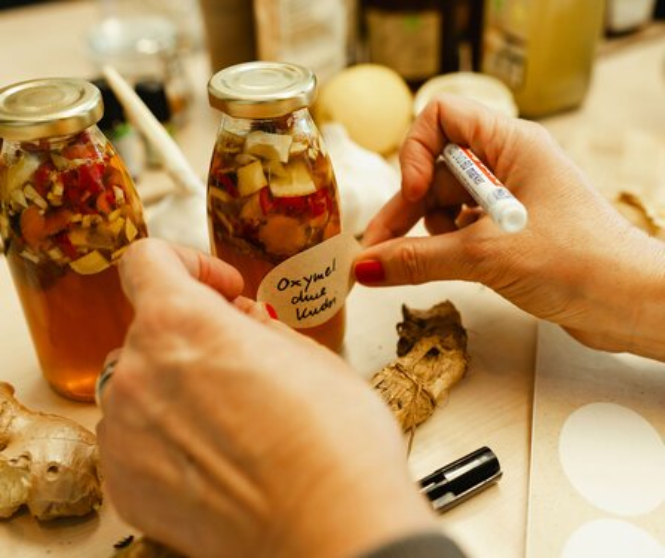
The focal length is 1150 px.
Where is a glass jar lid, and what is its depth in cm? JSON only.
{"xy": [261, 89], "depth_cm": 50.3}
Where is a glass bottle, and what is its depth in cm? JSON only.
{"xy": [270, 175], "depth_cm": 51.5}
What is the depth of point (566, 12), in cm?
79.9
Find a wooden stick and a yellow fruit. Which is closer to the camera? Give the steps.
Wooden stick: at (155, 134), depth ~ 62.4 cm
Yellow fruit: at (368, 106), depth ~ 76.2 cm
Depths: 62.4 < 76.2
Closer: wooden stick
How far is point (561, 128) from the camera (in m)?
0.844
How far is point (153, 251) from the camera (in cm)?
46.7
